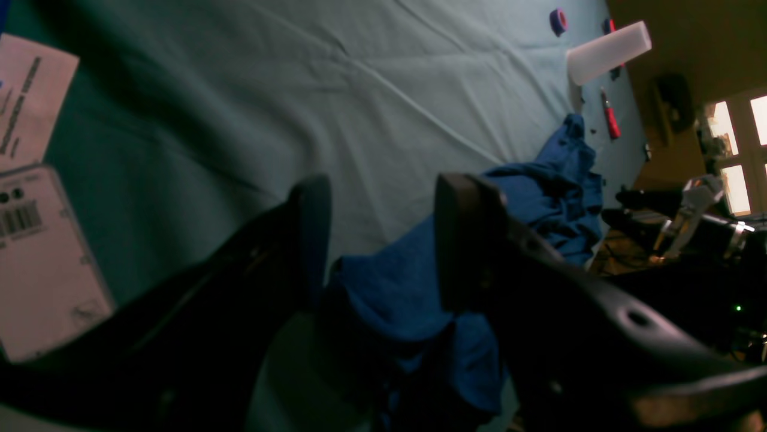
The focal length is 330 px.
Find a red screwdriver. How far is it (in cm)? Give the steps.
Pixel: (613, 128)
Edge pixels: (601, 91), (616, 138)
Size in pixels = sqrt((616 - 601)^2 + (138 - 91)^2) = 49 px
Actual size: about 12.6 cm
Depth = focal length * actual size / size in pixels = 330 * 12.6 / 49 = 84.9 cm
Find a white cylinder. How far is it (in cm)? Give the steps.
Pixel: (611, 50)
Edge pixels: (602, 37), (614, 67)
Size in pixels = sqrt((614 - 602)^2 + (67 - 37)^2) = 32 px
Actual size: about 6.9 cm
Depth = focal length * actual size / size in pixels = 330 * 6.9 / 32 = 71.2 cm
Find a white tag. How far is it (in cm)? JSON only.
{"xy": [38, 68], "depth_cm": 16.1}
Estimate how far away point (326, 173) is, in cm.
26.5
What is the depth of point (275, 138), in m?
0.240
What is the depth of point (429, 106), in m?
0.366
